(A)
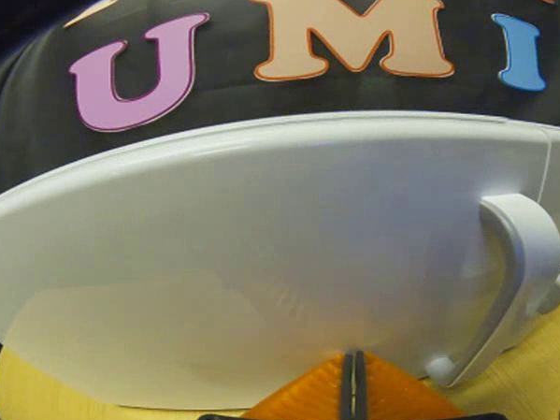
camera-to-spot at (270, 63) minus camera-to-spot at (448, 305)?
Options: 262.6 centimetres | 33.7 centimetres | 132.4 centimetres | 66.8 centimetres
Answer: 33.7 centimetres
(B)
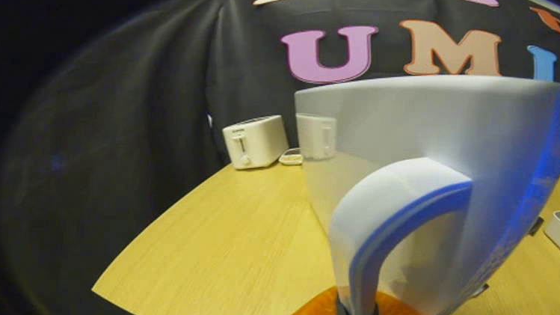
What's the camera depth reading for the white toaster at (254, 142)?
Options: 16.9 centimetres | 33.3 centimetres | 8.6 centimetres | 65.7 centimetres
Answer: 65.7 centimetres
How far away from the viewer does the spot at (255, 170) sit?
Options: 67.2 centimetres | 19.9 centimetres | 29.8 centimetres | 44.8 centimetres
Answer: 67.2 centimetres
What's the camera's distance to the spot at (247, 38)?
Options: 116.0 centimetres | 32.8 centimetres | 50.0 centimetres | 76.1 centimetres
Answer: 76.1 centimetres
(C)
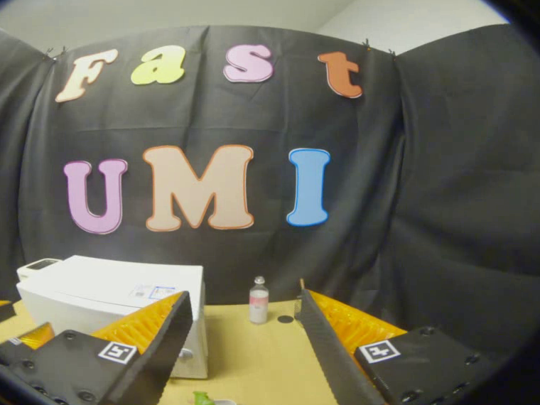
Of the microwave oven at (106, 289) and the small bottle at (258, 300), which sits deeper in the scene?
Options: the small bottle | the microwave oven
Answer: the small bottle
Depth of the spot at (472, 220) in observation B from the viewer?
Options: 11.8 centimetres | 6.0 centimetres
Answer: 6.0 centimetres
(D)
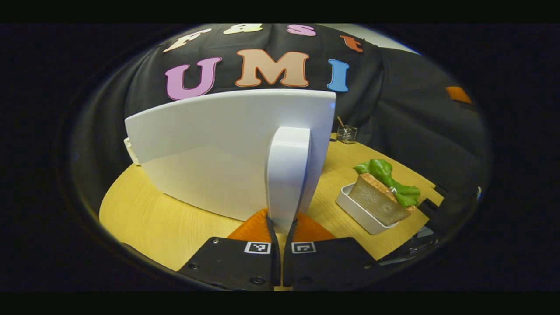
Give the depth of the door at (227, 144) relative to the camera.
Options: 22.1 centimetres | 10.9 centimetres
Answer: 10.9 centimetres
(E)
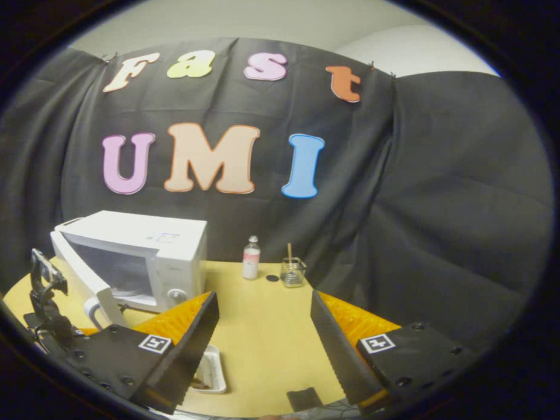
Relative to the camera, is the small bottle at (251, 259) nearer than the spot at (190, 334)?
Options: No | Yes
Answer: No
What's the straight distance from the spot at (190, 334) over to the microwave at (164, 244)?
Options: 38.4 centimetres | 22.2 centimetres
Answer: 38.4 centimetres
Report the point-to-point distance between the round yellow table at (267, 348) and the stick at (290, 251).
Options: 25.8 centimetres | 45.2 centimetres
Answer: 45.2 centimetres
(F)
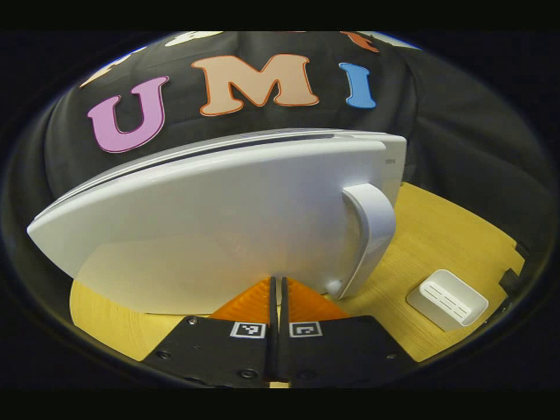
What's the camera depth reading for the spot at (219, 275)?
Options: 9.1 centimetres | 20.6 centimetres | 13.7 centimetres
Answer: 13.7 centimetres
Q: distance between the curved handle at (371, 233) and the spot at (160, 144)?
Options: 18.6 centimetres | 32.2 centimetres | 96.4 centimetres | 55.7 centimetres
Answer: 55.7 centimetres
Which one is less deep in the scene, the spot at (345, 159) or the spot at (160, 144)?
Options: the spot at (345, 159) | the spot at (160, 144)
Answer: the spot at (345, 159)
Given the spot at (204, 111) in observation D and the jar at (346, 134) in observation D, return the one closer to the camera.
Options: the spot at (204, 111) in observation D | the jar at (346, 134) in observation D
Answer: the spot at (204, 111) in observation D
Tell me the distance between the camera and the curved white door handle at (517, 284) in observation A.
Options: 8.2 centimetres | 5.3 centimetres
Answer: 8.2 centimetres
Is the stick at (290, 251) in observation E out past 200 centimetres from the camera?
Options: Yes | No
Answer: No
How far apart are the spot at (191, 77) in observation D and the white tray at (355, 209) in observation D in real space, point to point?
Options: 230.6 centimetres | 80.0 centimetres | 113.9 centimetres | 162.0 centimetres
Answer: 80.0 centimetres
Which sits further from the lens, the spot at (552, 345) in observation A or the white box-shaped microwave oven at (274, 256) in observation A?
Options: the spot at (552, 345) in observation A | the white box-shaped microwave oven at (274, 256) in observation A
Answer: the spot at (552, 345) in observation A
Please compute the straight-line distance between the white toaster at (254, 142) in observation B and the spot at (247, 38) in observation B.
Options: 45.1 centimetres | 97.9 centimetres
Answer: 45.1 centimetres
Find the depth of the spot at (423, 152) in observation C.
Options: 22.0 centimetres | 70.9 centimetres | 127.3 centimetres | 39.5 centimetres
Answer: 70.9 centimetres
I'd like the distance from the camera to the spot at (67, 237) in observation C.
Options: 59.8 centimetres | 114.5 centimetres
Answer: 59.8 centimetres
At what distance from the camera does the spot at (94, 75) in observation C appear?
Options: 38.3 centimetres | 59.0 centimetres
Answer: 59.0 centimetres
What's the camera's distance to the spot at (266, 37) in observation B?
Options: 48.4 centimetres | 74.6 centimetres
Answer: 74.6 centimetres
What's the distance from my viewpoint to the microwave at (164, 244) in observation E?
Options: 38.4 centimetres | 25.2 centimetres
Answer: 38.4 centimetres
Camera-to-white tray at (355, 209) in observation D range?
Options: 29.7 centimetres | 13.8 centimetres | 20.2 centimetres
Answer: 20.2 centimetres
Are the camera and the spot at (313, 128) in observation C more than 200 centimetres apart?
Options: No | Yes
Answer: No
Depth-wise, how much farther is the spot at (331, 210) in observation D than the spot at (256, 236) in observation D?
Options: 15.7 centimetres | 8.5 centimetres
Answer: 15.7 centimetres
